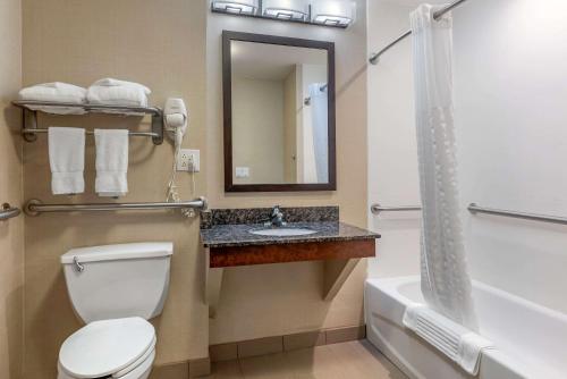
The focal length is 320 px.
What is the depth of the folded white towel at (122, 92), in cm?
147.0
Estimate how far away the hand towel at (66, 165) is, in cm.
146.9
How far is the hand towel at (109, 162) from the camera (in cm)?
150.7
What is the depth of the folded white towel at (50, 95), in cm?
142.0
